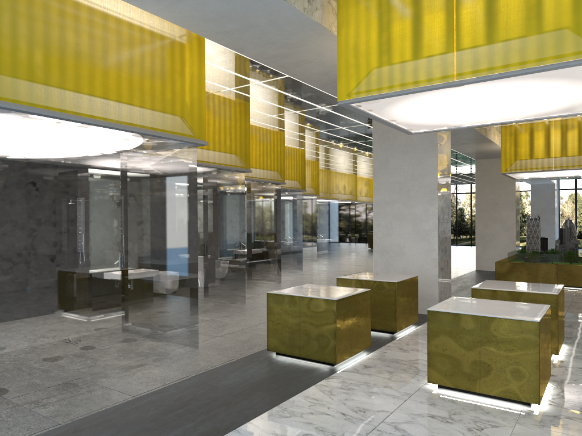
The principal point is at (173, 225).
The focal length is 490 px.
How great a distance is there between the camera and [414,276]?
35.8 ft

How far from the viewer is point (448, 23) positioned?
6.16 m

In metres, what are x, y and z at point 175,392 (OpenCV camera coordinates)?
(0.03, 2.36, 6.84)

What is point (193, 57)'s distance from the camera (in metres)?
8.90

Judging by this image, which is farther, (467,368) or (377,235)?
(377,235)

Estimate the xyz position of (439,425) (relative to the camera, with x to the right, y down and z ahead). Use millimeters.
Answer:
(3114, 2353, 5697)

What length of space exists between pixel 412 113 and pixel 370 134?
495 inches

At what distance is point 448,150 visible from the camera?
13043 millimetres

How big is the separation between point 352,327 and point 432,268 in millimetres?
5428

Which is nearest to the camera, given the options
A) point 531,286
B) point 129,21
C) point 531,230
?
point 129,21

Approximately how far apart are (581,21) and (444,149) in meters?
7.95

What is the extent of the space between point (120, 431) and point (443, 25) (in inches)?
253

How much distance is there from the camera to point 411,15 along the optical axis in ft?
21.1

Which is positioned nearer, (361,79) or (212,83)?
(361,79)

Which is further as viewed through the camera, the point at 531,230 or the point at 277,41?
the point at 531,230

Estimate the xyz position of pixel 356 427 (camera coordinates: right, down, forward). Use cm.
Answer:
(212, 236, 564)

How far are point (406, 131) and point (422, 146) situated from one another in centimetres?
375

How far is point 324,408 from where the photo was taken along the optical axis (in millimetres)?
6233

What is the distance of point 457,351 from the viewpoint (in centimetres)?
665

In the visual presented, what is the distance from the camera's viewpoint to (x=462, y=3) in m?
6.05

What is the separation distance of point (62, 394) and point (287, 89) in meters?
9.67

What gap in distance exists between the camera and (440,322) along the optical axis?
6.79 meters

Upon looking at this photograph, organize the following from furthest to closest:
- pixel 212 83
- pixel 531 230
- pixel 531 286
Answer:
pixel 531 230 → pixel 212 83 → pixel 531 286
